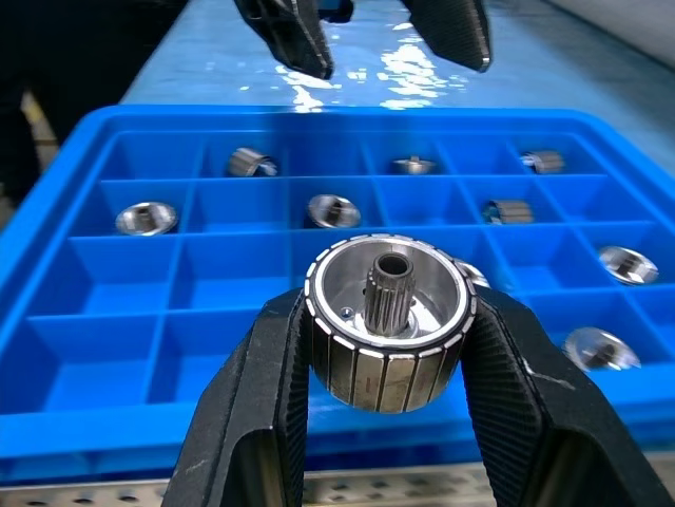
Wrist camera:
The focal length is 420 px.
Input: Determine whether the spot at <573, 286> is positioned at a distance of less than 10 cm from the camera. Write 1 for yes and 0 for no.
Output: 0
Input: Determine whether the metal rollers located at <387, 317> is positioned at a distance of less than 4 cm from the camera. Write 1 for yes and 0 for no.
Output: 0
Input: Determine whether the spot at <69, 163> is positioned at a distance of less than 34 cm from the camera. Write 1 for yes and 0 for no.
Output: 1
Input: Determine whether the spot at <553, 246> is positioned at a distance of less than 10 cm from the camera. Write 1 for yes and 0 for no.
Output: 0
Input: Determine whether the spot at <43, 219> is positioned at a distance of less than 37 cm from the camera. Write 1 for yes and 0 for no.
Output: 1
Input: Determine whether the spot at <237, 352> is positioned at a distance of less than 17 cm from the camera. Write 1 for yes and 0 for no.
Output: 1
